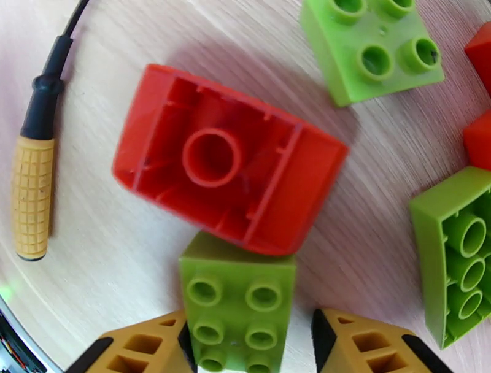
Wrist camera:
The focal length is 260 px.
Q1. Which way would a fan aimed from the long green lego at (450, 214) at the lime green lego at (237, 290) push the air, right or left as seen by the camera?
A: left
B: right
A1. A

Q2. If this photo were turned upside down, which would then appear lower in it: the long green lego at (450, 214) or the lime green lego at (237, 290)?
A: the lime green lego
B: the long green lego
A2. B

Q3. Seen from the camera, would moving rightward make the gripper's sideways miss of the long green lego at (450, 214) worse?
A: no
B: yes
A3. A

